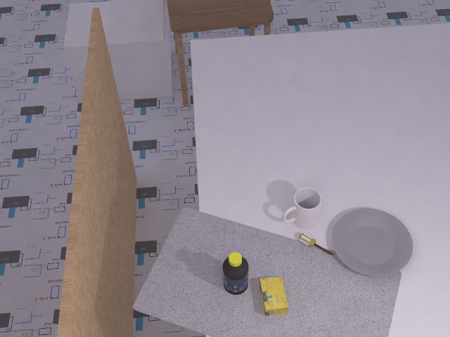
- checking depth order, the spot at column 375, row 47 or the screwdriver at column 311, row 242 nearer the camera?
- the screwdriver at column 311, row 242
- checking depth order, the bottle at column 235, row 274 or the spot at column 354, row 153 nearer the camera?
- the bottle at column 235, row 274
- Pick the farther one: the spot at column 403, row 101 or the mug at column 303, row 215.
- the spot at column 403, row 101
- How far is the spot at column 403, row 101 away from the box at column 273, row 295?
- about 78 cm
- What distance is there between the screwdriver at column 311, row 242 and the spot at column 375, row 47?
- about 81 cm
